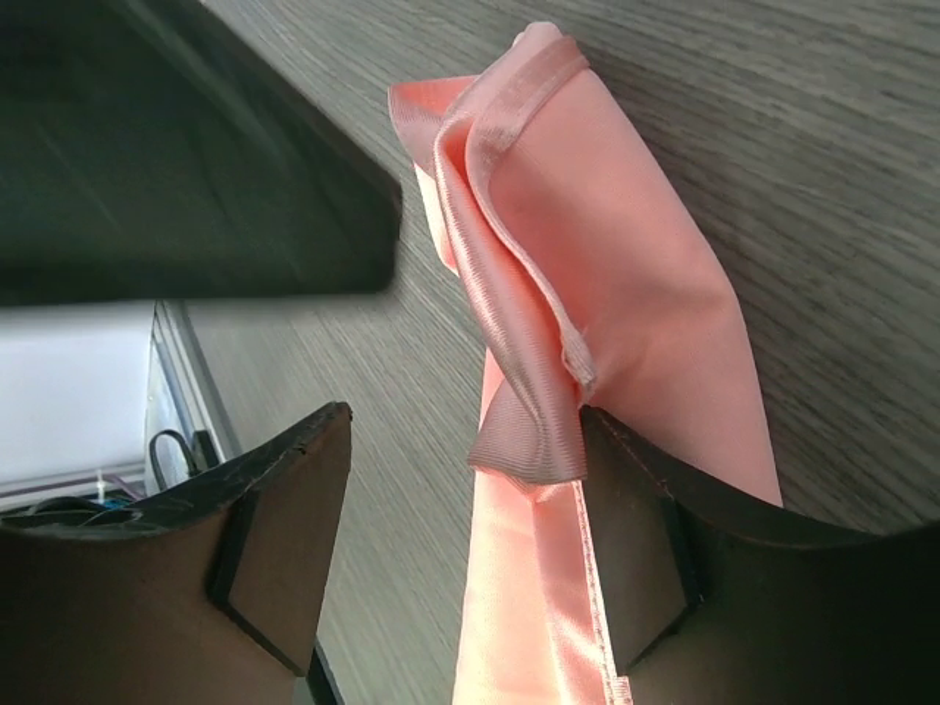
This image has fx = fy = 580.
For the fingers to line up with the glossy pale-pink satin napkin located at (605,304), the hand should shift 3.4 cm right.
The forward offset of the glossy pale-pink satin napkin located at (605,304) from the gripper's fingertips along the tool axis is 1.2 cm.
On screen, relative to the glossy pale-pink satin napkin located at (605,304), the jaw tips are lower.
